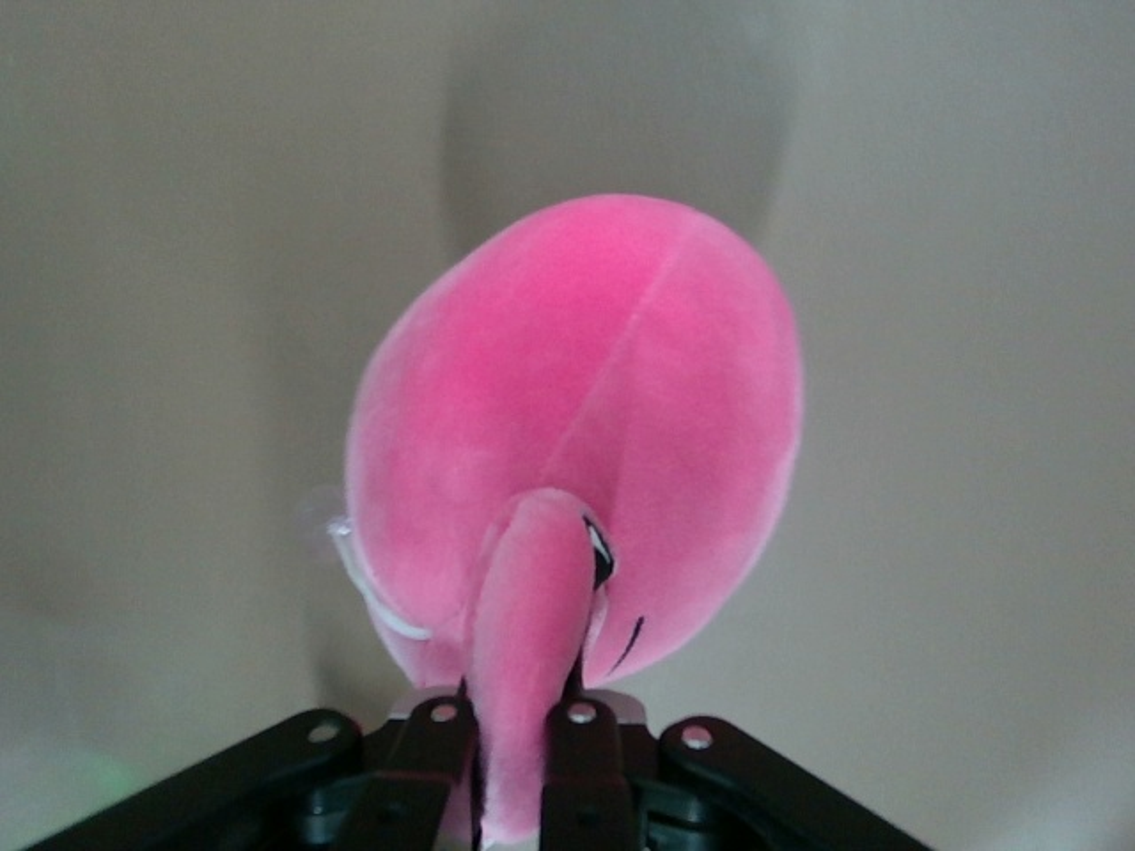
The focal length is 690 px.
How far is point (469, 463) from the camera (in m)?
0.173
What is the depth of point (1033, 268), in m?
0.309
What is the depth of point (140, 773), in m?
0.630
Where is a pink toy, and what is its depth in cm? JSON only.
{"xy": [573, 438], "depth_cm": 17.2}
